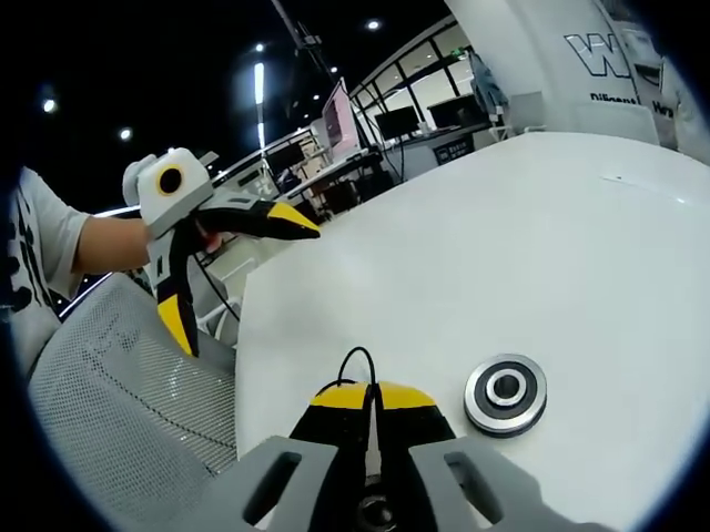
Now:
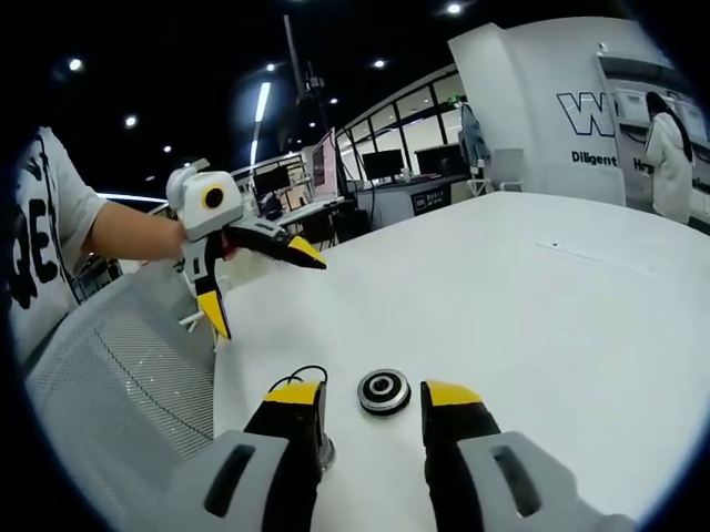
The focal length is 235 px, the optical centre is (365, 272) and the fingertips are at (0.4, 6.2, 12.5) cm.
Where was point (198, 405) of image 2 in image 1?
[217, 415]
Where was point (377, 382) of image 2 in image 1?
[500, 380]
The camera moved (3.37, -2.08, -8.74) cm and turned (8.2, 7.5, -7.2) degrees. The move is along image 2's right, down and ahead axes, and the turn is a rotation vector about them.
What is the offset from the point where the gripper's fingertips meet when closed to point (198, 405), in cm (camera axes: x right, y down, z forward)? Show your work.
In image 1: (217, 415)
Lens distortion: too large to triangulate
Depth by eye ≈ 19.2 cm
Right of the camera ≈ -20.0 cm
Down from the camera ≈ 15.8 cm
From the fingertips = (right, down, depth) - fingertips = (-20.0, 15.8, 19.2) - (0.4, 6.2, 12.5) = (-20.4, 9.6, 6.7) cm
Between the fingers? no
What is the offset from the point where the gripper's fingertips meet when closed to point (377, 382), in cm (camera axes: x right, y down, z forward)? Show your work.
In image 1: (500, 380)
Lens distortion: too large to triangulate
Depth by eye ≈ 17.5 cm
Right of the camera ≈ 1.0 cm
Down from the camera ≈ 8.9 cm
From the fingertips = (right, down, depth) - fingertips = (1.0, 8.9, 17.5) - (0.4, 6.2, 12.5) = (0.6, 2.7, 5.0) cm
Between the fingers? no
